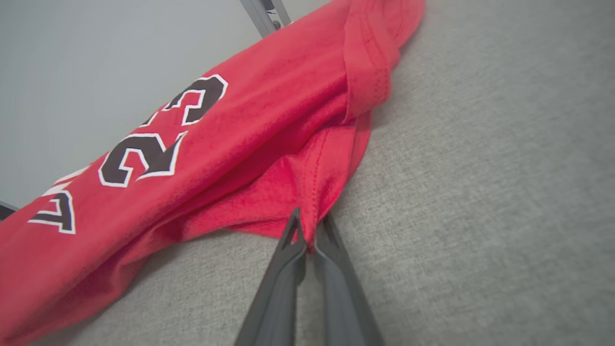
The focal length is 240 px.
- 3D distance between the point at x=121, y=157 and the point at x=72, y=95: 58.8 cm
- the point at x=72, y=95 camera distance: 52.5 cm
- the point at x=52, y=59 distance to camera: 47.1 cm
